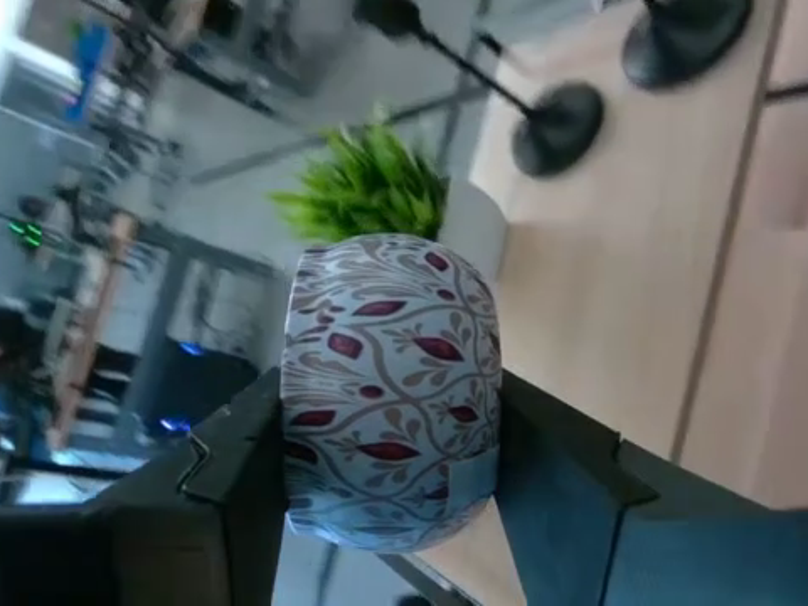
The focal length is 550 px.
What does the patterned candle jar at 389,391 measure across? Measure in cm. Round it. Something like 4 centimetres.
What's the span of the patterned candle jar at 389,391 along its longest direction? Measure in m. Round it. 0.06 metres end to end.
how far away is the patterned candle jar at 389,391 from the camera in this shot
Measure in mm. Looks like 86 millimetres.
